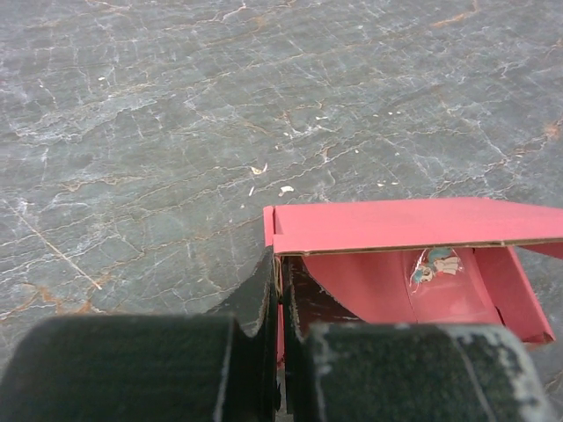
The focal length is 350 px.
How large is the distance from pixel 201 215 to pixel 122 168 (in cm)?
6.6

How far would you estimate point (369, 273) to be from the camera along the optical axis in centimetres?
19.4

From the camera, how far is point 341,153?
0.818ft

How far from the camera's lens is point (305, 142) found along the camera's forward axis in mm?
253

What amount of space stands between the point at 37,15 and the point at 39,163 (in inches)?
7.61

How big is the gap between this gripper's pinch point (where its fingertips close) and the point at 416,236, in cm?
6.1

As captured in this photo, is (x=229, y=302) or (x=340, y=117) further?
(x=340, y=117)

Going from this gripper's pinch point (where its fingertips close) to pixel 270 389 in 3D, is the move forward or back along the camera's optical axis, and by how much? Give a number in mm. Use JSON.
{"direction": "back", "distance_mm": 83}

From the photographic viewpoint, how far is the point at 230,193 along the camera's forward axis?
0.729ft

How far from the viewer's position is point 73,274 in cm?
18.5

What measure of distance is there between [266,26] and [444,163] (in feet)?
0.717

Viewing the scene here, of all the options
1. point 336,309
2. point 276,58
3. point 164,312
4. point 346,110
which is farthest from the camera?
point 276,58

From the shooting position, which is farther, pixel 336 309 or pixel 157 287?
pixel 157 287

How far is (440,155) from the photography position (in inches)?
10.07

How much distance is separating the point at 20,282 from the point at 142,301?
66 mm

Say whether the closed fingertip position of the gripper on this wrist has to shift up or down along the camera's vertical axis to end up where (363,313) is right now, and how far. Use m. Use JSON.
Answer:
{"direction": "down", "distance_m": 0.035}

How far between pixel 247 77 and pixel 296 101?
0.162 ft

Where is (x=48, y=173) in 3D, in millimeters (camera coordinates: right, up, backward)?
(-154, 25, -221)

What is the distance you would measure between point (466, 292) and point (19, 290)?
9.39 inches

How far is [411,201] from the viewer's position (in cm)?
20.4

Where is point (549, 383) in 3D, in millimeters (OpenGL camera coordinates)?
(131, -86, -171)

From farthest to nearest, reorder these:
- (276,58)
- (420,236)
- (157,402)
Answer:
(276,58), (420,236), (157,402)

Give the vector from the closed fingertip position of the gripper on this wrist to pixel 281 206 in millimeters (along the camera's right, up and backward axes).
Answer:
(-1, 23, -66)

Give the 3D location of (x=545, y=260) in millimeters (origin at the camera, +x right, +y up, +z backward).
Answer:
(160, -30, -211)

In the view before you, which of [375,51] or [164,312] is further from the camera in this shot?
[375,51]

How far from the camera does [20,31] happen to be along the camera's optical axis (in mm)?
306

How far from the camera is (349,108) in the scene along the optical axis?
277mm
